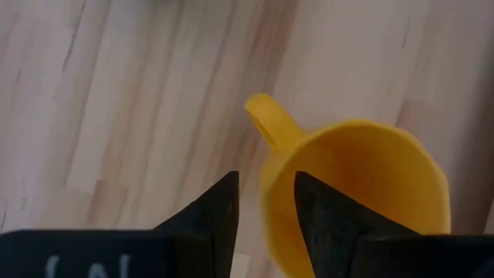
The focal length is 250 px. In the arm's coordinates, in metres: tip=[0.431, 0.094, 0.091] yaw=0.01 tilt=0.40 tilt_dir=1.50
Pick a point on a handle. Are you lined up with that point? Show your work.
Handle: at (282, 132)
Going straight down, the gripper lands at: (257, 171)
Offset right in the picture ≈ 0.008 m
Offset up in the picture ≈ 0.025 m
Picture right, in the arm's axes = (cos(yaw), sin(yaw)) = (cos(0.01), sin(0.01)) = (1.000, 0.010)
Picture up, in the arm's axes = (-sin(yaw), cos(yaw)) = (-0.010, 1.000)
Move = offset right * picture right + offset up * picture up = 0.008 * (1.000, 0.010) + 0.025 * (-0.010, 1.000) = (0.008, 0.025) m
New position = tip + move = (0.431, 0.094) + (0.008, 0.025) = (0.439, 0.119) m
Length of the move = sqrt(0.008^2 + 0.025^2) = 0.026 m
Lined up (within 0.02 m)? 0.026 >= 0.02, so no
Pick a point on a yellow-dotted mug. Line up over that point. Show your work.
Yellow-dotted mug: at (360, 154)
Going straight down, the gripper lands at: (257, 171)
Offset right in the picture ≈ 0.064 m
Offset up in the picture ≈ 0.013 m
Picture right, in the arm's axes = (cos(yaw), sin(yaw)) = (cos(0.01), sin(0.01)) = (1.000, 0.010)
Picture up, in the arm's axes = (-sin(yaw), cos(yaw)) = (-0.010, 1.000)
Move = offset right * picture right + offset up * picture up = 0.064 * (1.000, 0.010) + 0.013 * (-0.010, 1.000) = (0.064, 0.014) m
New position = tip + move = (0.431, 0.094) + (0.064, 0.014) = (0.495, 0.108) m
Length of the move = sqrt(0.064^2 + 0.014^2) = 0.066 m
Lined up already (within 0.02 m)? 0.066 >= 0.02, so no
